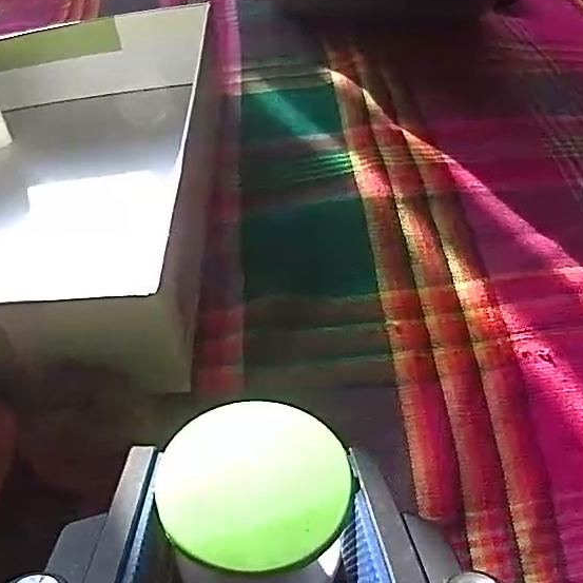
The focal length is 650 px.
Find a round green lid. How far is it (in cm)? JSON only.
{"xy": [252, 488], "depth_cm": 10.3}
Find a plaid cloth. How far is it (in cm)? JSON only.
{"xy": [551, 255], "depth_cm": 17.0}
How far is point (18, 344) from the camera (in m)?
0.142
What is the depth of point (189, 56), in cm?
23.8
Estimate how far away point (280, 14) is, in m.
0.293
